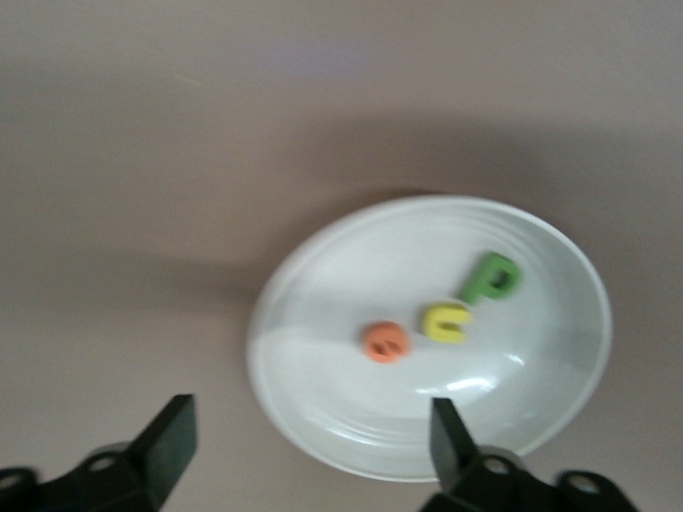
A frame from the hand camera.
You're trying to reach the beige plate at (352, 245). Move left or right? right
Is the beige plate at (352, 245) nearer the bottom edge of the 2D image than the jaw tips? no
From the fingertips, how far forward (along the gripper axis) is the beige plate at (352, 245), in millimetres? 60
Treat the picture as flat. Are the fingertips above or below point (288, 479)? above
